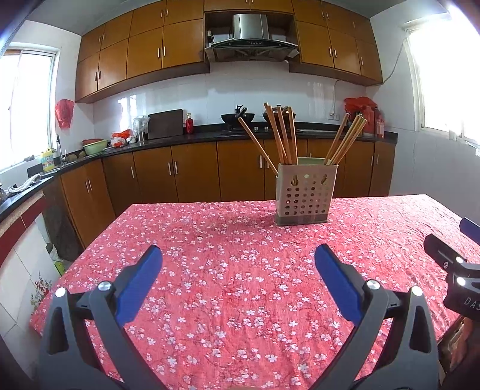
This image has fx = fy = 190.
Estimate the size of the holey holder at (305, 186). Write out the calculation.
Actual span ~ 15.2 cm
Opposite edges: (304, 224), (308, 157)
Span in pixels = sqrt((308 - 304)**2 + (224 - 157)**2) = 67 px
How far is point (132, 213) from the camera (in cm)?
48.5
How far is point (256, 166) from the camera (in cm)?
148.7
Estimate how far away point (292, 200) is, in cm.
38.3
